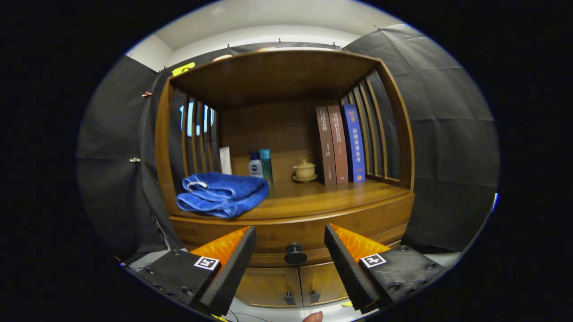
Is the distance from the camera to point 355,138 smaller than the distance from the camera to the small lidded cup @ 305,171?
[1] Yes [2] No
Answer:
1
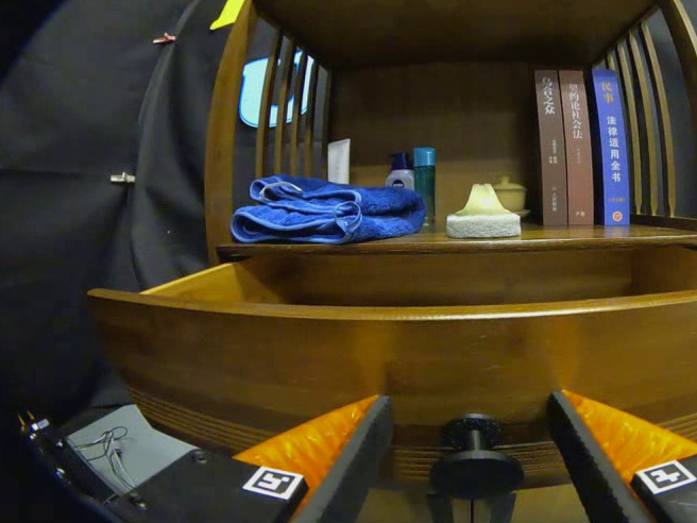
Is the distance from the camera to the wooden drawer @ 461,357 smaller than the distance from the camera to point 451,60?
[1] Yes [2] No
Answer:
1
